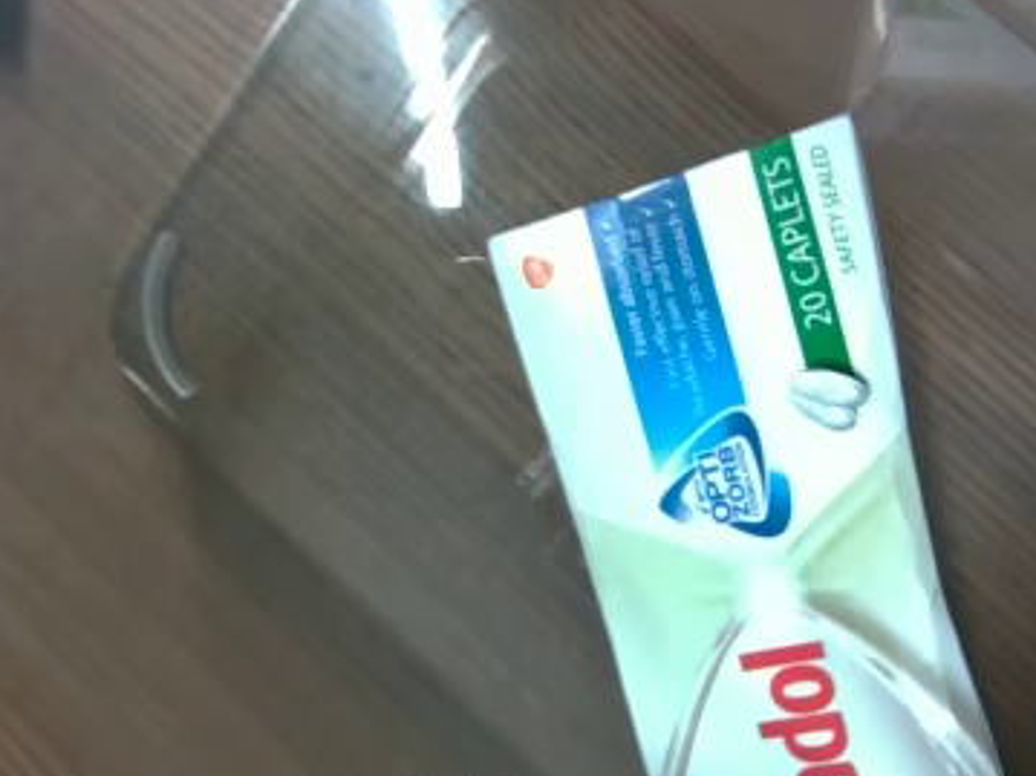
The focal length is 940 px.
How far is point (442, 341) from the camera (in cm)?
17.1
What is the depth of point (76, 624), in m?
0.200
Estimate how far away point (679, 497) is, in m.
0.133
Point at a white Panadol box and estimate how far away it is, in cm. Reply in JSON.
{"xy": [694, 292], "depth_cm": 12.8}
